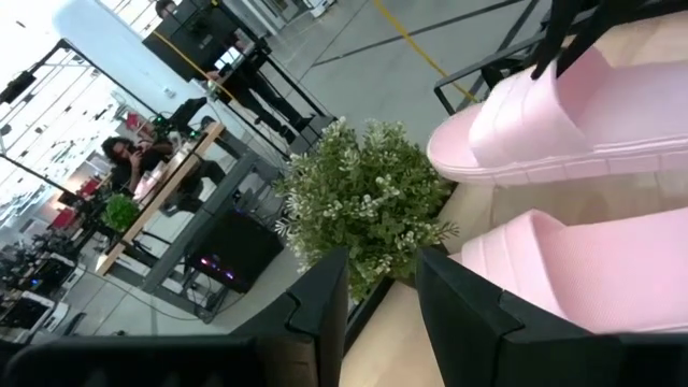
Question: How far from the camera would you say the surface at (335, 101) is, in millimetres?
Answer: 3360

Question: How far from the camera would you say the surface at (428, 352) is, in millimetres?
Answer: 367

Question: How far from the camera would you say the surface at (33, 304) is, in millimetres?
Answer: 3381

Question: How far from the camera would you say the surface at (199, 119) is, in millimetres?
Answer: 2651

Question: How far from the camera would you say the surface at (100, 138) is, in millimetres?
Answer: 3130

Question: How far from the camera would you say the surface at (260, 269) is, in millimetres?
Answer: 2490

